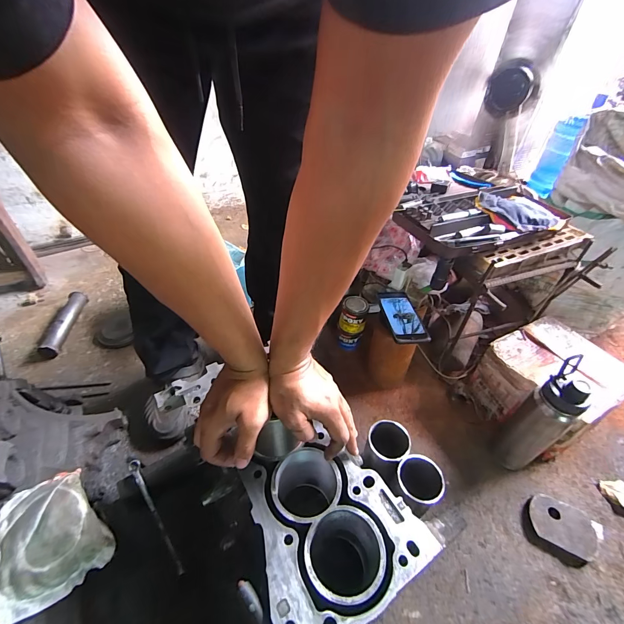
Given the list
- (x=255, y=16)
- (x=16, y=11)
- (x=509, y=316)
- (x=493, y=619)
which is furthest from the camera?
(x=509, y=316)

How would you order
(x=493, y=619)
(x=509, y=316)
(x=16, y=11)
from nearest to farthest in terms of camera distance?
(x=16, y=11), (x=493, y=619), (x=509, y=316)

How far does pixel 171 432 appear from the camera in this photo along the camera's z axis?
2.231ft

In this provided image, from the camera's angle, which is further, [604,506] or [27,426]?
[604,506]

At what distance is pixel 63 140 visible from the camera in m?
0.181

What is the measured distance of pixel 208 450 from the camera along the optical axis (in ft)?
1.152

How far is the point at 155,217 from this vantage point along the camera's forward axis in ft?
0.742

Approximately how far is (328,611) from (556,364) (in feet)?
2.127

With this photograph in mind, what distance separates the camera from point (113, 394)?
788 millimetres

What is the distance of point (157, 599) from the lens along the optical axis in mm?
509

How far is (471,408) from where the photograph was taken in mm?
776

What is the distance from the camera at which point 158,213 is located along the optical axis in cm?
22.7

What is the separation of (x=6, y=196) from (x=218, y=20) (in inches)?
45.92

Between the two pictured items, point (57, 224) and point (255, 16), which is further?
point (57, 224)

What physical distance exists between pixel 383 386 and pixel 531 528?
382mm

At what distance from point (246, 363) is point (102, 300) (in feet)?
3.049

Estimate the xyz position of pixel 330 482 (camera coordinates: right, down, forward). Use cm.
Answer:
(2.6, 24.1, 44.9)

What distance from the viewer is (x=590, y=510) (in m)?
0.620

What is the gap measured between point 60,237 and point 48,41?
4.605 feet

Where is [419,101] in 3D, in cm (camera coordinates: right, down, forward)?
(6.3, -12.2, 18.5)

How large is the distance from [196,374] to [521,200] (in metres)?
0.896

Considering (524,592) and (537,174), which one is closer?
(524,592)

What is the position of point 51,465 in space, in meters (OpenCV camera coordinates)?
(-0.454, 0.266, 0.555)
